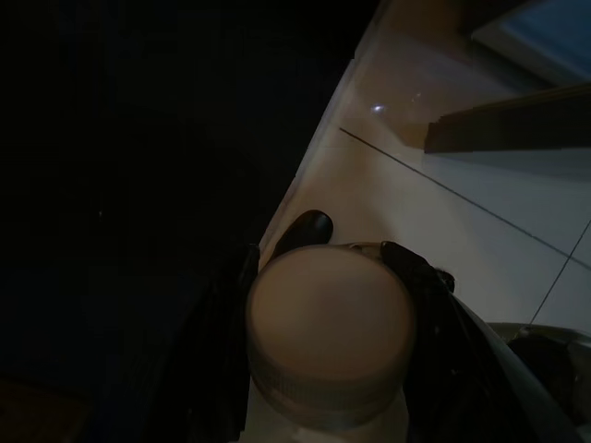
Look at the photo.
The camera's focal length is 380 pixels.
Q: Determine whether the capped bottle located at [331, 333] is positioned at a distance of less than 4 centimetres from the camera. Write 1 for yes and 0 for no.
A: 0
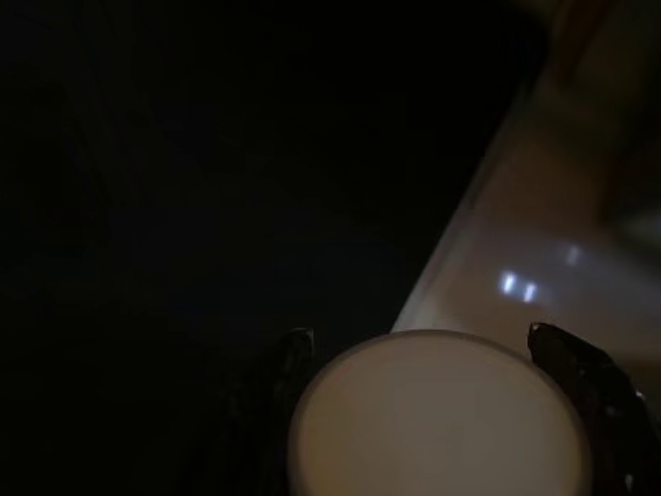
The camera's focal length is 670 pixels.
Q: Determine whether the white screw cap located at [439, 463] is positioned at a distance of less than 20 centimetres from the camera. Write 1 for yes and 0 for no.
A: 1
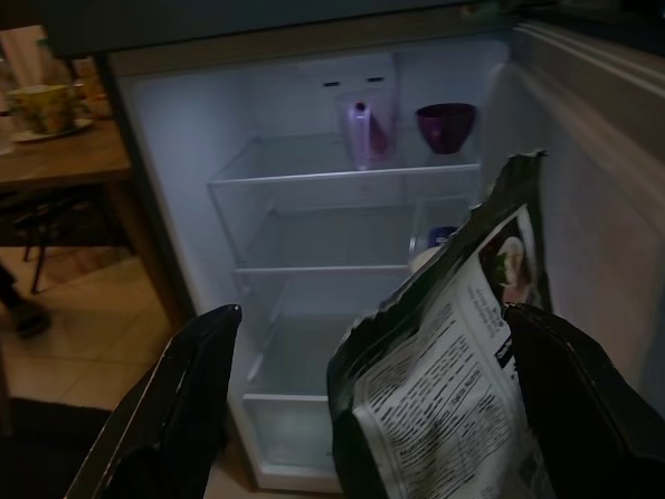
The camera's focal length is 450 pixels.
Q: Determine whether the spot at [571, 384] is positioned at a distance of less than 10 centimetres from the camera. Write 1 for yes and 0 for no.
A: 1
